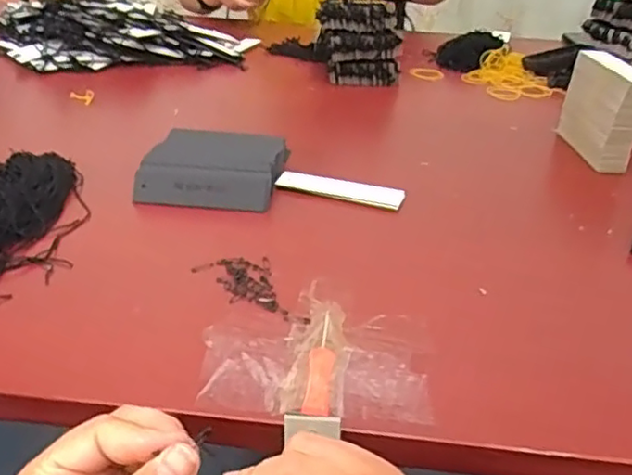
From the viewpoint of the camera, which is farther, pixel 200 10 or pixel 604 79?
pixel 200 10

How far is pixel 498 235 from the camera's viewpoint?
22.29 inches

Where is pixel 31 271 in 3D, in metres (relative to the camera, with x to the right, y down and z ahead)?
(-0.225, 0.027, 0.491)

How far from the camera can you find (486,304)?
0.47m

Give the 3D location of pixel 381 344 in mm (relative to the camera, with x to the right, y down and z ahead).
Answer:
(45, 74, 429)

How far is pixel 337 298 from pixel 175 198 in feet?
0.67

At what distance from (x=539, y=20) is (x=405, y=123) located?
1201 millimetres

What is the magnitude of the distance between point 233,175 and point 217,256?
4.35 inches

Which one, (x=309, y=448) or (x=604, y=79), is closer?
(x=309, y=448)

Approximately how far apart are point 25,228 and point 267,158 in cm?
23.2

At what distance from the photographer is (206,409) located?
1.228 feet

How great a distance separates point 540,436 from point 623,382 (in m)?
0.08

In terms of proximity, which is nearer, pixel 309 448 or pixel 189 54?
pixel 309 448

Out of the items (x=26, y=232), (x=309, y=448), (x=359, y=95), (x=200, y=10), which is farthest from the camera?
(x=200, y=10)

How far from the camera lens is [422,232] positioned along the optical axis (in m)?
0.57

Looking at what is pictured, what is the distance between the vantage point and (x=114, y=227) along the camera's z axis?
55.5 cm

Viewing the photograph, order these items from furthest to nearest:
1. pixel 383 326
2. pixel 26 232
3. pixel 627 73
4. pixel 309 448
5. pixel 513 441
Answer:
pixel 627 73
pixel 26 232
pixel 383 326
pixel 513 441
pixel 309 448

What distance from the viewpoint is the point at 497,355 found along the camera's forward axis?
0.42 metres

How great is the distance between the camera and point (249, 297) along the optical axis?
18.59 inches

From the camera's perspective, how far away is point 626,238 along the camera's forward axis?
0.57m

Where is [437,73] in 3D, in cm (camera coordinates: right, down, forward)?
(19.9, -26.7, 101.4)

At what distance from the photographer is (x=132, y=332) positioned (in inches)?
17.09

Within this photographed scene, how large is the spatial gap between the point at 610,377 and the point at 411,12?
172.2 cm
